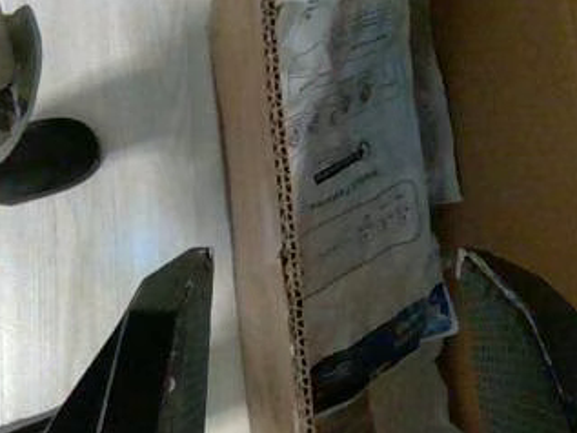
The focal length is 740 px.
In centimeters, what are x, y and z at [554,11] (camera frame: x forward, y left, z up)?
(43.1, -15.6, 12.0)

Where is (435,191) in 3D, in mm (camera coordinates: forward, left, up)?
(565, -112, 19)

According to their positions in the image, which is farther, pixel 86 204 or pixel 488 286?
pixel 86 204

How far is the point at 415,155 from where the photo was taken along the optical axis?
1.694 ft

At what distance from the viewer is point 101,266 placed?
61.8 cm

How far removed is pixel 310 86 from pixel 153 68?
0.637ft

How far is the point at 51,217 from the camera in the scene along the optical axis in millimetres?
616

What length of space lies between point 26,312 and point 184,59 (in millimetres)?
250

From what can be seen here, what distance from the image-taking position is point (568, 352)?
8.4 centimetres

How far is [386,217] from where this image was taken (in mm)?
511

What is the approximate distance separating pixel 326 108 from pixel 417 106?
0.307ft

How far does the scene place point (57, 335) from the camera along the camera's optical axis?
1.999 feet

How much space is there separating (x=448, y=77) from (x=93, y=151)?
0.294 meters

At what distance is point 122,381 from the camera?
0.262ft

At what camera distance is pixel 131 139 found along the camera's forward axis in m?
0.629

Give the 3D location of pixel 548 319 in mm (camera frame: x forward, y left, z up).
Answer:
(88, -31, -12)

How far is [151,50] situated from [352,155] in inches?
9.05

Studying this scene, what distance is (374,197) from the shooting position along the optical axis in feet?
1.675

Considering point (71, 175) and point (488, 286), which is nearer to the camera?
point (488, 286)

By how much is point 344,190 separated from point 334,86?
2.79 inches
